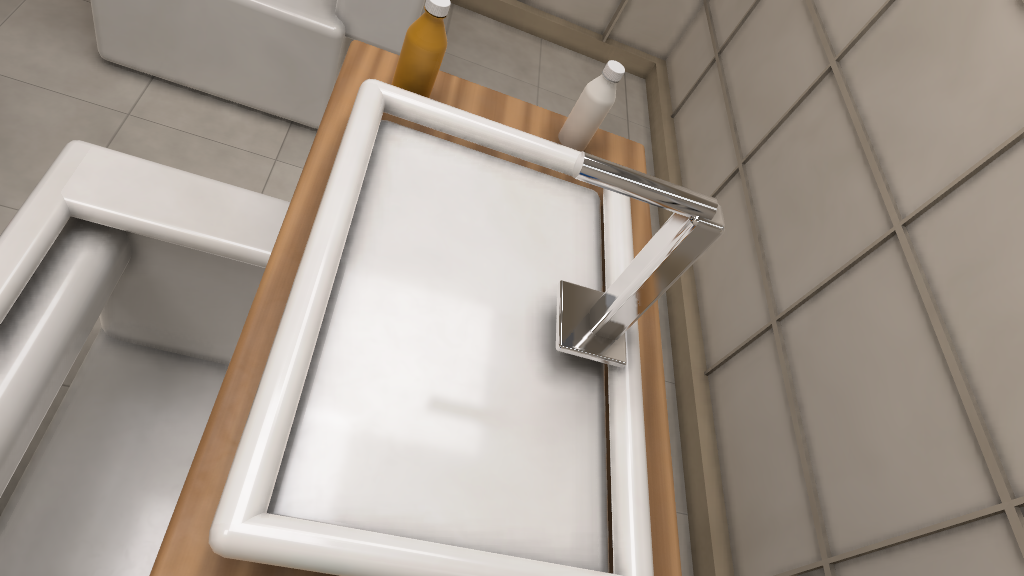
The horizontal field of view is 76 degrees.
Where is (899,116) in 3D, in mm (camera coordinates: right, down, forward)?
(887, -393, 1491)

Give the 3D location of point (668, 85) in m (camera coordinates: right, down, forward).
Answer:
(0.670, -0.867, 2.788)

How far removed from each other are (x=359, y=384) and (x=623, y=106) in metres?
2.31

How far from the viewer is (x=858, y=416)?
1372 mm

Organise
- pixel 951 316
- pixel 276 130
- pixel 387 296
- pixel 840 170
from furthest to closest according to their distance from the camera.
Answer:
pixel 276 130, pixel 840 170, pixel 951 316, pixel 387 296

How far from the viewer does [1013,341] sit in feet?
3.63

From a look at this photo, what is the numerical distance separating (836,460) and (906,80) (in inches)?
34.68

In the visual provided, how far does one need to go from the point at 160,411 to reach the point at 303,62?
1.02 metres

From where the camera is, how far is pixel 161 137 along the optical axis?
180.2cm

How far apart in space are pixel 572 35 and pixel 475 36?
0.44 metres

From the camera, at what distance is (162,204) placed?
1029 millimetres

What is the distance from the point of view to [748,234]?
1932 millimetres

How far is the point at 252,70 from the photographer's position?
1.85 metres

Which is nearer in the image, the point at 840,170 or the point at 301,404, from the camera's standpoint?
the point at 301,404

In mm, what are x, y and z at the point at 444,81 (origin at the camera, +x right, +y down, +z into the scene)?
(-111, -340, 1072)

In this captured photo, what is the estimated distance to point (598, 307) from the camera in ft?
2.53

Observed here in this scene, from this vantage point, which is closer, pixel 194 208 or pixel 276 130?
pixel 194 208

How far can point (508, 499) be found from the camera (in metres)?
0.67

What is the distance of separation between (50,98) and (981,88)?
222.0 cm

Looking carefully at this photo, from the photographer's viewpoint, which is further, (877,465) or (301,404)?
(877,465)

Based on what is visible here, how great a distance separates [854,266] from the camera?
4.912 feet

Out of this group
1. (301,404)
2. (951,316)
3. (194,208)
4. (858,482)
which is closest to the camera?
(301,404)

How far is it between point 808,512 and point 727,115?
136.1cm
